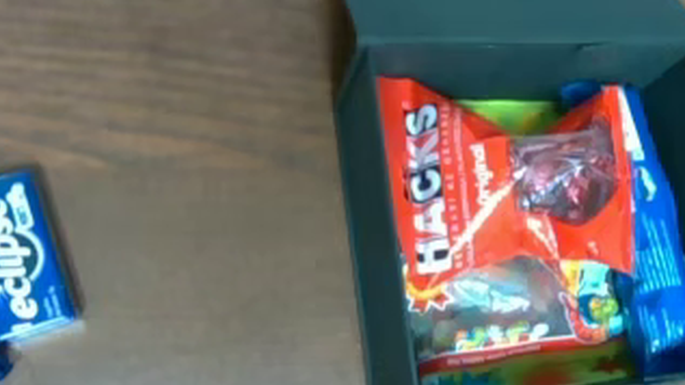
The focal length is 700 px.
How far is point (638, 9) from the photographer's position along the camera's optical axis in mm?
391

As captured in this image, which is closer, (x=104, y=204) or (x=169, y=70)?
(x=104, y=204)

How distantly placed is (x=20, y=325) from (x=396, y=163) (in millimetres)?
196

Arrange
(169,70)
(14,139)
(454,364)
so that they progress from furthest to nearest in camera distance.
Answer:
1. (169,70)
2. (14,139)
3. (454,364)

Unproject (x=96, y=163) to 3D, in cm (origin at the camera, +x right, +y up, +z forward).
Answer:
(-13.2, 1.5, 38.8)

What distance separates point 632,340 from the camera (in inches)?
14.65

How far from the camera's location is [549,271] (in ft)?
1.241

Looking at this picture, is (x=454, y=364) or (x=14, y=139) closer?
(x=454, y=364)

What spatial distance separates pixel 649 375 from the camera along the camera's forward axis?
0.357 meters

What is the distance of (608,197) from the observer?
36.0 cm

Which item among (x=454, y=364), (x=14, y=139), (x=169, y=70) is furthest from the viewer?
(x=169, y=70)

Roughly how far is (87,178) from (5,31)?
3.73 inches

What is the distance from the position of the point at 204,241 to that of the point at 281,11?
14.8 cm

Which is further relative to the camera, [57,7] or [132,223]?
[57,7]

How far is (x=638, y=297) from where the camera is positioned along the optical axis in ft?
1.212

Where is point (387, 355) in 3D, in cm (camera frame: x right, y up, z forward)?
(2.3, -8.0, 34.1)

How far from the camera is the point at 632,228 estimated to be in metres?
0.364

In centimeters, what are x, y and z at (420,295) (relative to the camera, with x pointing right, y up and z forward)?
(4.0, -5.3, 35.6)

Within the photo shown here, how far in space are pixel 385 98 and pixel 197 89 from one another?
0.115 metres

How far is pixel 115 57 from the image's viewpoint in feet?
1.333

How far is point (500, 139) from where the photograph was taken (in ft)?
1.178

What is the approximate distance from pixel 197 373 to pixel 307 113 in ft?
0.520

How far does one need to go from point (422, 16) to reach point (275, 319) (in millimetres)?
178
